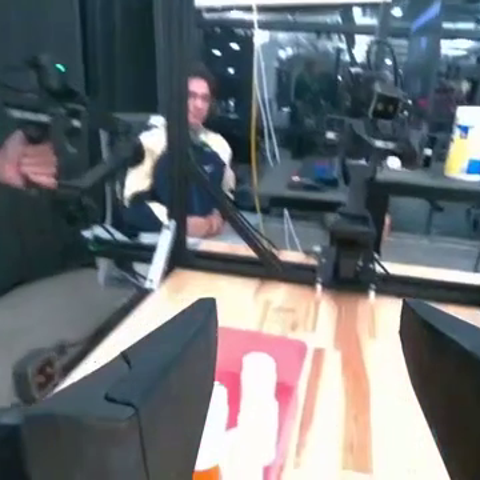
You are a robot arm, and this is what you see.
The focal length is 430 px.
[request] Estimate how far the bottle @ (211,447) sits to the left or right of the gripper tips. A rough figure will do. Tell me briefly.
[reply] Roughly 7cm left for the bottle @ (211,447).
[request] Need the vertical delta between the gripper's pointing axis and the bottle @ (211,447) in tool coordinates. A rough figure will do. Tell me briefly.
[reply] The bottle @ (211,447) is 26cm down.
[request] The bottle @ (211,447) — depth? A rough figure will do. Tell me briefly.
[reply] About 39cm.
